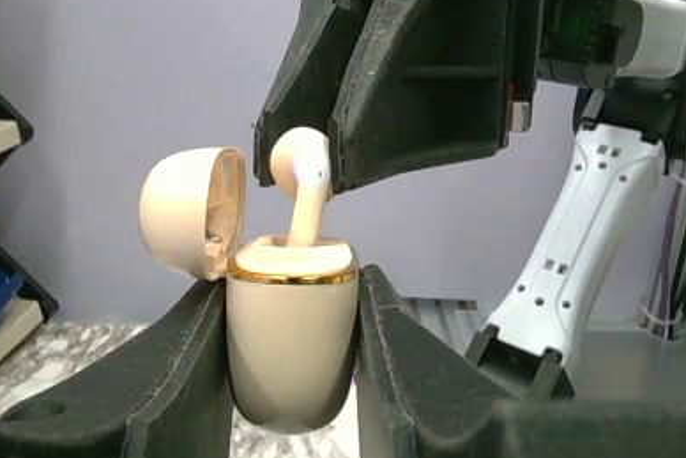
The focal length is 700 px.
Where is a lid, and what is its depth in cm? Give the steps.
Location: (193, 195)
Opposite edges: (187, 273), (195, 151)
Apparent size = √((195 - 187)² + (273 - 151)²) = 122 px
True size ≈ 2.1 cm
Depth = focal length · true size / apparent size = 700 · 2.1 / 122 = 12.0 cm
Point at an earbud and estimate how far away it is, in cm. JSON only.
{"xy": [299, 156], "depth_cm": 14.3}
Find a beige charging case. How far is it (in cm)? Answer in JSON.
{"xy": [292, 294], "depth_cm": 11.8}
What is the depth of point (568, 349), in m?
0.488
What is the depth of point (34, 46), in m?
0.710
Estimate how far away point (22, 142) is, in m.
0.684
